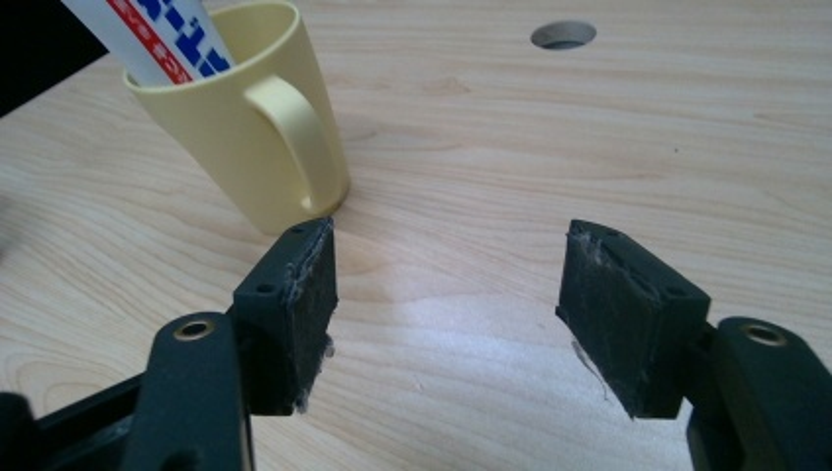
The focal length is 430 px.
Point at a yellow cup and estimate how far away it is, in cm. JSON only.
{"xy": [250, 120], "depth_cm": 18.5}
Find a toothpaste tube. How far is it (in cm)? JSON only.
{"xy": [157, 34], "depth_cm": 17.2}
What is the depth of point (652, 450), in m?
0.144
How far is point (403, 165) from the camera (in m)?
0.270
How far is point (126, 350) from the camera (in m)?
0.219
